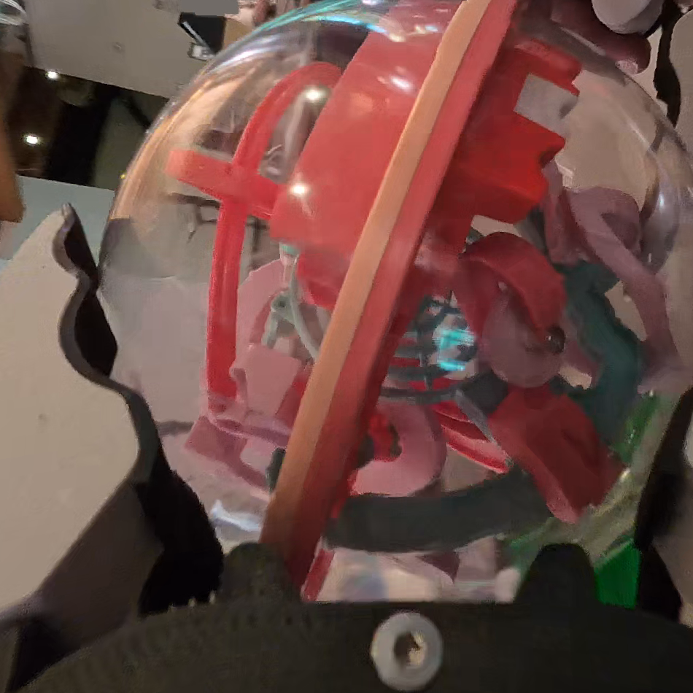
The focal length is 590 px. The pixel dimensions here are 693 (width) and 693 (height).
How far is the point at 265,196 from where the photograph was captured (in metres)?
0.10

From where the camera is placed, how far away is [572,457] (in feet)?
0.35

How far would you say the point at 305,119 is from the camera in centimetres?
10.2

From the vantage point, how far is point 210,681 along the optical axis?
0.06m

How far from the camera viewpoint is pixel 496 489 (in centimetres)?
10.9

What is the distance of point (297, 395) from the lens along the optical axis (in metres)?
0.10

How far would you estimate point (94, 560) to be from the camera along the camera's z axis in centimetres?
7.0
